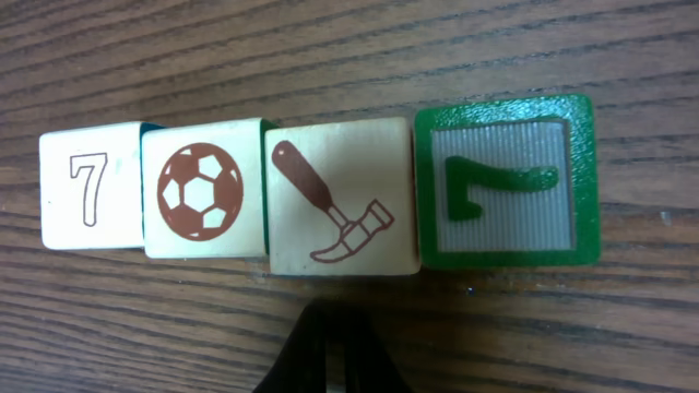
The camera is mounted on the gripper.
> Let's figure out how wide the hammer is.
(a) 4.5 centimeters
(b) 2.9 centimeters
b
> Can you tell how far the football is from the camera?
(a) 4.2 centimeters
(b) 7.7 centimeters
b
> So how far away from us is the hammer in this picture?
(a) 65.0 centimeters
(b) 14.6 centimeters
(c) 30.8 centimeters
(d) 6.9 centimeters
d
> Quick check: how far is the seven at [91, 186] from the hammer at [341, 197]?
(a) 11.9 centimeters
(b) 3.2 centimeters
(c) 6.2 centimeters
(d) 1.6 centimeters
c
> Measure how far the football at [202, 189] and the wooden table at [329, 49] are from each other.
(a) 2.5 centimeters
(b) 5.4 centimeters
b
